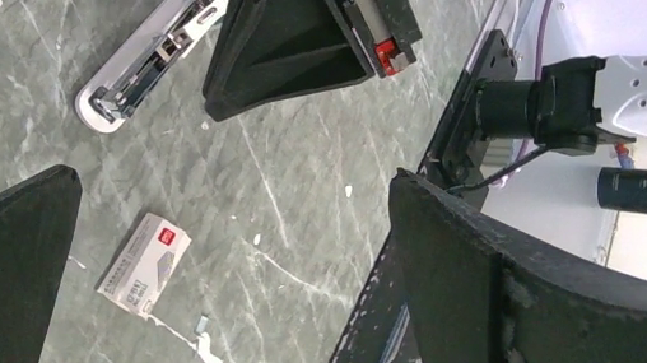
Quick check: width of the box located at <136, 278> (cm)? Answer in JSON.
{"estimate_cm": 3.2}
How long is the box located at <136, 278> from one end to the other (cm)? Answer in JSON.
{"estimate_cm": 5.4}
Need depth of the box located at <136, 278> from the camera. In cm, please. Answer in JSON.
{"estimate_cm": 31.4}
